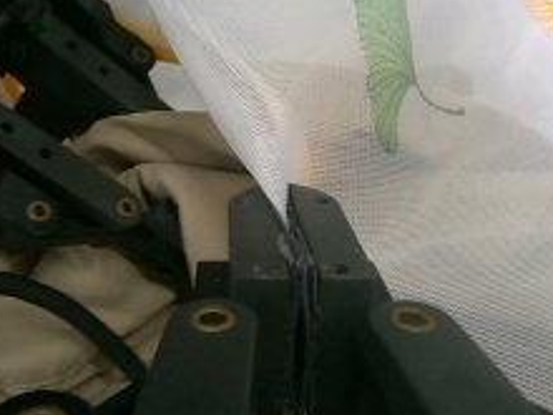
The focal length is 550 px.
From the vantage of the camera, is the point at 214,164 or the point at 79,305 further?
the point at 214,164

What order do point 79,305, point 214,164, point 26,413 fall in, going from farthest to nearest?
point 214,164 > point 79,305 > point 26,413

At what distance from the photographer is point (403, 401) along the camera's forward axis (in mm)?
63

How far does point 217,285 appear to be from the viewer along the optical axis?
3.48 inches

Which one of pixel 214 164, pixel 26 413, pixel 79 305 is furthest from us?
pixel 214 164

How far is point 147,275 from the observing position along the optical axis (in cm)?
14.5

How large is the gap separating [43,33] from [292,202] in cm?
7.9

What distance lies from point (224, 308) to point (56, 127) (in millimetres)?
108

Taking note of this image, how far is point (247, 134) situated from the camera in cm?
12.5

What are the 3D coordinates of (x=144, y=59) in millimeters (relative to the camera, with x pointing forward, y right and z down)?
(147, -36, -41)

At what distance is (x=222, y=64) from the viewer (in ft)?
0.435

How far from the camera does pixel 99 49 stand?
14.5 centimetres

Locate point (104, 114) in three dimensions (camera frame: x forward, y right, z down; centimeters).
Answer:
(14.8, -4.8, -2.6)

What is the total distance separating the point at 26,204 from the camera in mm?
106

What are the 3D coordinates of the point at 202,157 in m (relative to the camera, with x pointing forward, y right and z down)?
(0.150, -0.021, -0.014)

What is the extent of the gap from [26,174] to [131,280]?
4.5cm

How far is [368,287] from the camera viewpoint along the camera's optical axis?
8.1 centimetres

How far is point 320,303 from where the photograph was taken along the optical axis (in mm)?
81

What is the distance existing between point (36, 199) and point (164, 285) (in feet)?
0.164

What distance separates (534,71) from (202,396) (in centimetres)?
25.0
